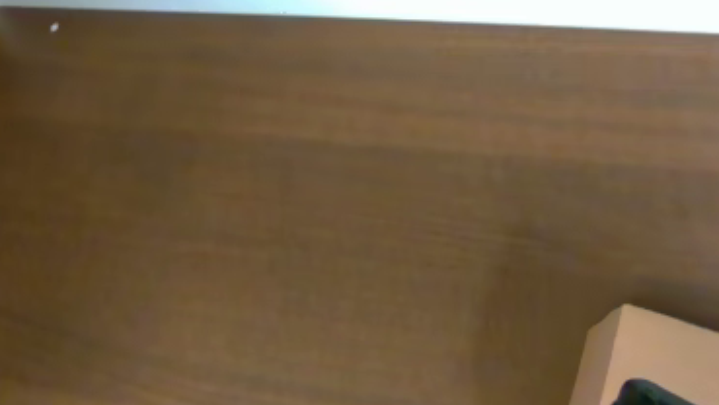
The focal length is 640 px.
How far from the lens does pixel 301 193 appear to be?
61.2 cm

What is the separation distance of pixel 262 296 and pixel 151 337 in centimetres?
10.9

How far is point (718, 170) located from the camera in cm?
58.7

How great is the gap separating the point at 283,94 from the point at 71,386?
1.148 feet

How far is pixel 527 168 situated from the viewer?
602 millimetres

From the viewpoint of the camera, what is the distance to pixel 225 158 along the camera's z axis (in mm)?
634

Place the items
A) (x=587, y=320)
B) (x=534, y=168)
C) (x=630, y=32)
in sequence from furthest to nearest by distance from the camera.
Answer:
(x=630, y=32), (x=534, y=168), (x=587, y=320)

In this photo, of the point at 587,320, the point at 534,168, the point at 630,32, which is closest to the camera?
the point at 587,320

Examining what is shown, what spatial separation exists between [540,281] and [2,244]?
52.4cm

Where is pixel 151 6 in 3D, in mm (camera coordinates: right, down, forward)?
(-243, -228, 713)

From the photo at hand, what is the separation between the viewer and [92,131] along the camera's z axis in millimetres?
661

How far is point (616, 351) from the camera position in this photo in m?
0.435

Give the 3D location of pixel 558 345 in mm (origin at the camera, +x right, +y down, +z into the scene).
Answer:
(163, 118, 540)

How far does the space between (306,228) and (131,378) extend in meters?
0.209

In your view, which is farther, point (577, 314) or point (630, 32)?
point (630, 32)

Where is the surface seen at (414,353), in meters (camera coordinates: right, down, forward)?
(0.045, 0.128, 0.546)

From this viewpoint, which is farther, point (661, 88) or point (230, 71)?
point (230, 71)

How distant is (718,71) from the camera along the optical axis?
624 mm

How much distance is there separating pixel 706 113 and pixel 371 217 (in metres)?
0.323

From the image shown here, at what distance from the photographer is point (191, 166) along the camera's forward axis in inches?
24.95

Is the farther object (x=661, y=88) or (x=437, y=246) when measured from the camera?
(x=661, y=88)

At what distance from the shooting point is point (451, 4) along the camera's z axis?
0.650 metres

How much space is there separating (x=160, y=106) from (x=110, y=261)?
177 millimetres
